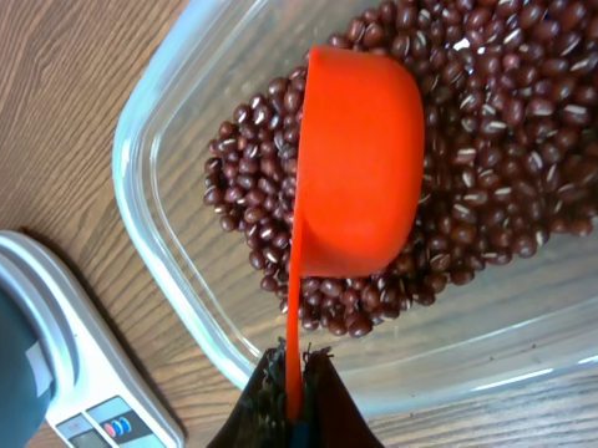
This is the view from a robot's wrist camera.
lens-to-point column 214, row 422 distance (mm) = 284
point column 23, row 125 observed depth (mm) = 284
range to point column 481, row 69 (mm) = 124
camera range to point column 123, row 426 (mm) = 311
